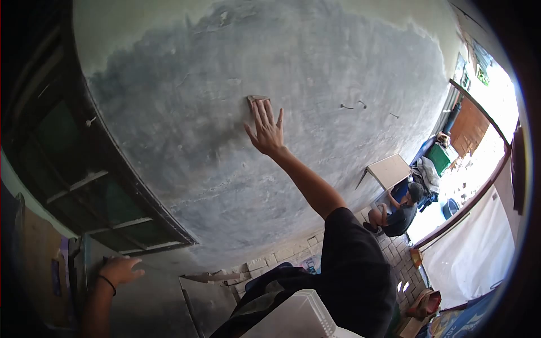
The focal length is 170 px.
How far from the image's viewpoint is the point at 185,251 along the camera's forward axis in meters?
1.092

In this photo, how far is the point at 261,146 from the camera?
509 millimetres

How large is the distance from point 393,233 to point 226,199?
2.020m

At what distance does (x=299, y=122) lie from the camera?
1.954 ft

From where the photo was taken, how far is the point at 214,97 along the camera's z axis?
16.94 inches

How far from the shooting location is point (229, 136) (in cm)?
54.6

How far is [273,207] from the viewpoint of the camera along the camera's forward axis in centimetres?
100.0

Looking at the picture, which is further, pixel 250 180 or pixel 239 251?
pixel 239 251

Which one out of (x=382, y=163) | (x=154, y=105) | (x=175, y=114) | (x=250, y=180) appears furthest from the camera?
(x=382, y=163)

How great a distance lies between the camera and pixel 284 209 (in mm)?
1081

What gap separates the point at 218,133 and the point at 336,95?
0.444 m

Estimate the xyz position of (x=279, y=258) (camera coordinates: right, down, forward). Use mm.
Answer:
(209, 992, 1787)

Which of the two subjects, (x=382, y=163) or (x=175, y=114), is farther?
(x=382, y=163)

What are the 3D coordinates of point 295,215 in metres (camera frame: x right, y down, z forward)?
(0.253, 0.330, 1.230)

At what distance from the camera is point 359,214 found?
203.7 centimetres

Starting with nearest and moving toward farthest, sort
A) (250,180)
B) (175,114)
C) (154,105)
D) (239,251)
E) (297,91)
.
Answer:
1. (154,105)
2. (175,114)
3. (297,91)
4. (250,180)
5. (239,251)

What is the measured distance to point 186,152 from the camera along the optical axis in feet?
1.737

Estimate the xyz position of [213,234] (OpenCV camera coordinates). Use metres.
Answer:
(-0.300, 0.403, 1.012)

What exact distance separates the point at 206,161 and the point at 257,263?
1567 millimetres

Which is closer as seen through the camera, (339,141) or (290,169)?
(290,169)

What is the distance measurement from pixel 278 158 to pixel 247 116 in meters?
0.161

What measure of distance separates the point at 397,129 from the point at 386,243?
66.69 inches

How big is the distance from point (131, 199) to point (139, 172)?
7.27 inches
